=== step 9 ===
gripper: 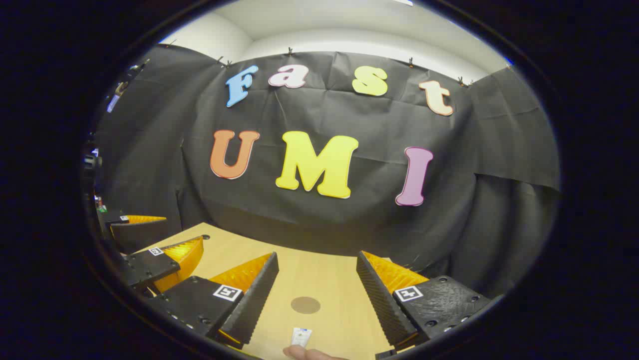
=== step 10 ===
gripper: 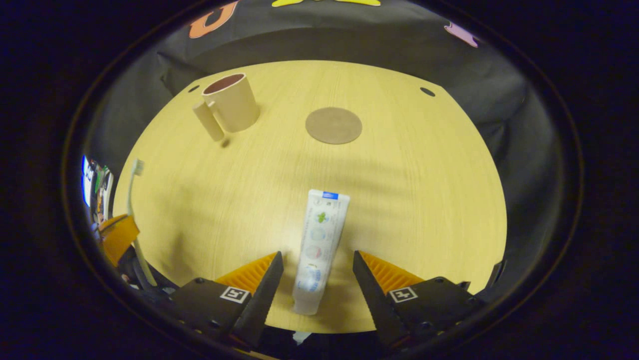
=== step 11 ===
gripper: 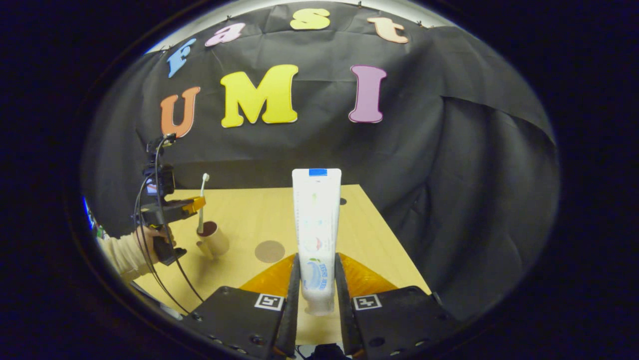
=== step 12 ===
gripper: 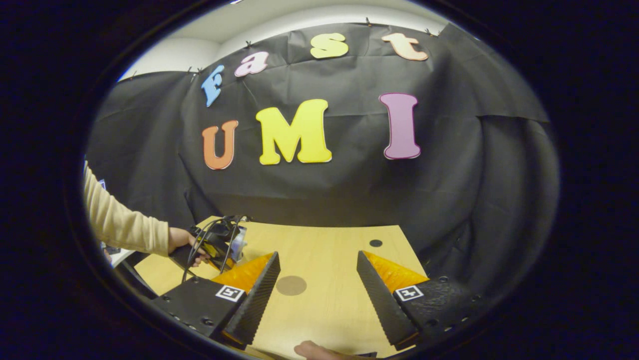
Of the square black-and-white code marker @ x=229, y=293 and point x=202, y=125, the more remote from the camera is point x=202, y=125.
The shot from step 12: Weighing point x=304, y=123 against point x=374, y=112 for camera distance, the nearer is point x=374, y=112.
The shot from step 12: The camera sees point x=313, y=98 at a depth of 24.5 inches.
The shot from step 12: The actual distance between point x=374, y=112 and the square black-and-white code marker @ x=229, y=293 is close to 27.5 inches.
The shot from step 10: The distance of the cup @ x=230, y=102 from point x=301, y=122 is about 4.8 inches.
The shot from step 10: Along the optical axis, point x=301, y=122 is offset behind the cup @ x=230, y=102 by 2.7 inches.
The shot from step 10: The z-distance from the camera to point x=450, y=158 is 8.7 inches.
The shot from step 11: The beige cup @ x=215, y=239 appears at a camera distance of 13.8 inches.
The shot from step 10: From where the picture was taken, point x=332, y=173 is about 8.0 inches away.
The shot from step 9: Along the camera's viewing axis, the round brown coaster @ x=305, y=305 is 14.9 inches out.
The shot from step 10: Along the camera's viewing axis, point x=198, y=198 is 7.2 inches out.
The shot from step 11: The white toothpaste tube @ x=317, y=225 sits 4.5 inches from the camera.
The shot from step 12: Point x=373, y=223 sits 28.1 inches from the camera.
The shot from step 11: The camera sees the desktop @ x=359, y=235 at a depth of 19.6 inches.
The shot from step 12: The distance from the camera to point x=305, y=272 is 17.5 inches.
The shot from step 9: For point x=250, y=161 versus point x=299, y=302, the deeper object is point x=250, y=161.
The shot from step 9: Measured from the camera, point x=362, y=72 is 27.3 inches away.
